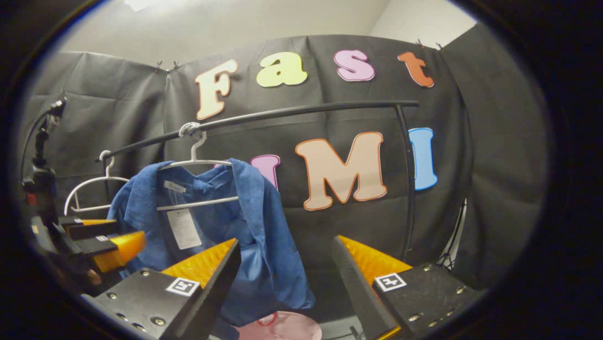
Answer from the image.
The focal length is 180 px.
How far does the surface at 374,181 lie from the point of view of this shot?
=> Approximately 0.664 metres
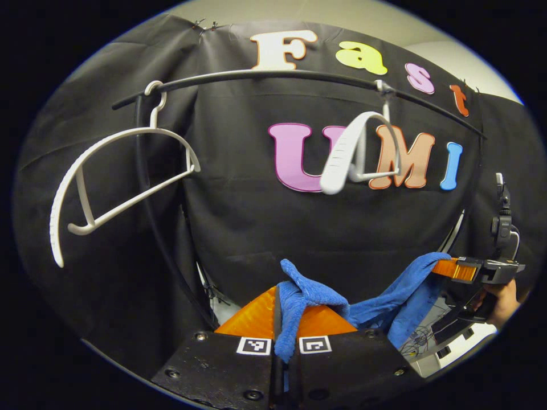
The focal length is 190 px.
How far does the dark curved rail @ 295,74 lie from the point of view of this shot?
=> Approximately 0.185 metres
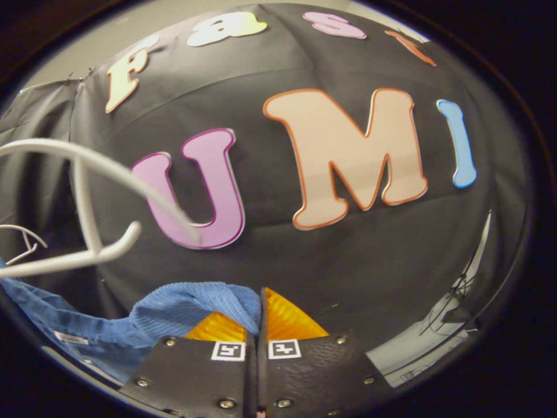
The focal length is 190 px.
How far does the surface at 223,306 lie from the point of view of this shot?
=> Approximately 0.095 metres
